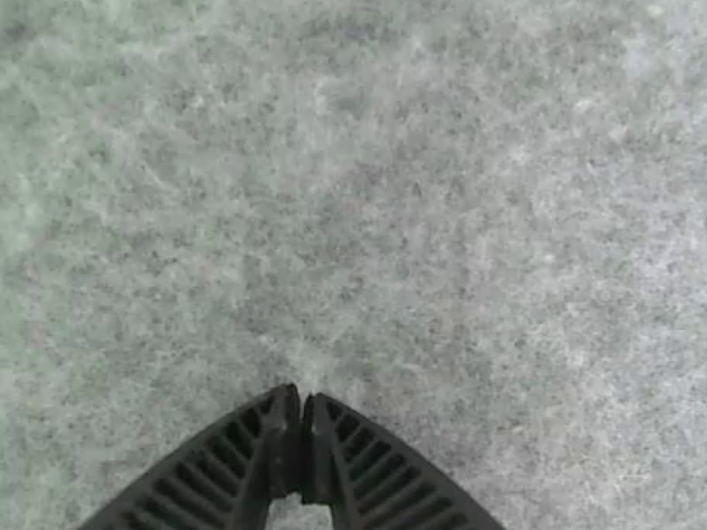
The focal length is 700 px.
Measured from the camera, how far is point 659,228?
146 millimetres

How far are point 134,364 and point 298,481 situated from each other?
3.7cm

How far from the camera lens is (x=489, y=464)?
13.6 centimetres

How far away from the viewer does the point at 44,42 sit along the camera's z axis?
0.431ft

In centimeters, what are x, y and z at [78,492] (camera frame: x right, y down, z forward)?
(-5.0, 4.1, 12.5)

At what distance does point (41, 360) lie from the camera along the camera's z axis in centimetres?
12.6

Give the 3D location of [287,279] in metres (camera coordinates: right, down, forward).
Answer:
(-0.013, 0.003, 0.134)

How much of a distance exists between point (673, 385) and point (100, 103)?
12.6 centimetres

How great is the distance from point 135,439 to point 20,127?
2.38 inches

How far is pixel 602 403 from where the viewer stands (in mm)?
140

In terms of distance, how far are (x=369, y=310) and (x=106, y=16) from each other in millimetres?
74

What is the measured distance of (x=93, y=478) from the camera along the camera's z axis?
0.411 ft

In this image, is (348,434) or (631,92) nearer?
(348,434)

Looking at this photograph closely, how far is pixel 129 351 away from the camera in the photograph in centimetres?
12.8

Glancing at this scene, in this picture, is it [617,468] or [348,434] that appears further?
[617,468]

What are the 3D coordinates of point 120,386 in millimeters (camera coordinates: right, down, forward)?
(-43, 22, 127)

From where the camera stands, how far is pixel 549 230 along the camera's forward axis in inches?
5.60

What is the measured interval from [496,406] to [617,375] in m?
0.026

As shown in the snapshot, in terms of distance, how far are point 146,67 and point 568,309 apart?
94 mm

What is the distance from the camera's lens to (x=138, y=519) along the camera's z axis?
90 millimetres

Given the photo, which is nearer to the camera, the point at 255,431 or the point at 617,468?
the point at 255,431
